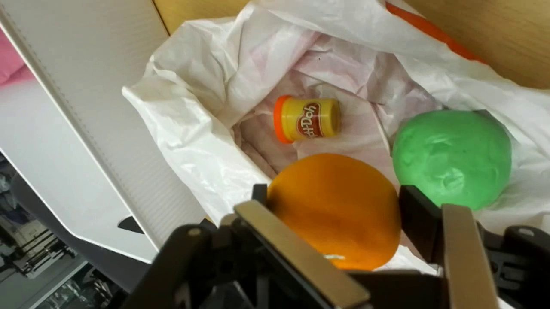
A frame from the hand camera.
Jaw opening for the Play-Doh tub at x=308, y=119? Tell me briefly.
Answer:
It measures about 38mm.
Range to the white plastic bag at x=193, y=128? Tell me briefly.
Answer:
Around 243mm.
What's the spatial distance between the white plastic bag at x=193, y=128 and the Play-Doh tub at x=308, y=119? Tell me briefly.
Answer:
Somewhere around 108mm.
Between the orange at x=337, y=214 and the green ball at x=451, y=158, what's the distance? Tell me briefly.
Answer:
approx 121mm
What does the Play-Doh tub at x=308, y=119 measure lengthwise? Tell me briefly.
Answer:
Estimated 65mm.
